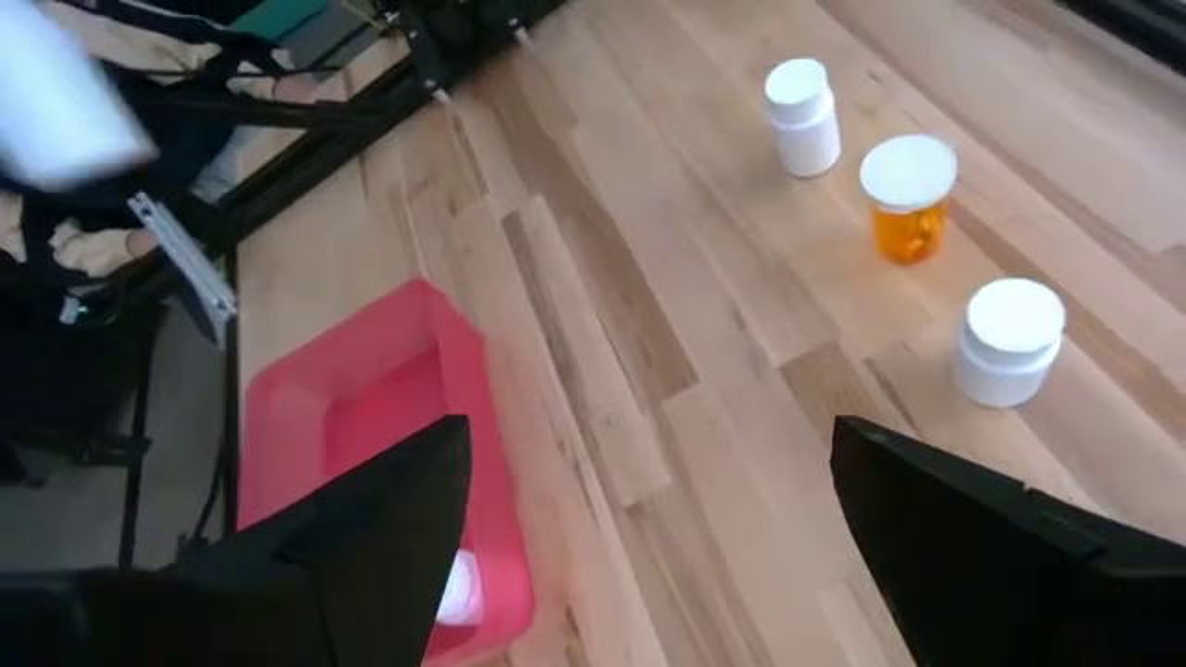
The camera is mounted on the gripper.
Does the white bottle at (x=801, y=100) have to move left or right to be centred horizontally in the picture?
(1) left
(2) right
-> (1) left
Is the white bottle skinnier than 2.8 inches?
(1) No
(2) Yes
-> (2) Yes
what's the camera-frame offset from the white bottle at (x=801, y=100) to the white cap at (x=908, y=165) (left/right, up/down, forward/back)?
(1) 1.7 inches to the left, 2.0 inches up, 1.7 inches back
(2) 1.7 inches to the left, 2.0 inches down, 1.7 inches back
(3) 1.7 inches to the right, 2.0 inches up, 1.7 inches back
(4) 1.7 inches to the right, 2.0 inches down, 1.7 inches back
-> (4) 1.7 inches to the right, 2.0 inches down, 1.7 inches back
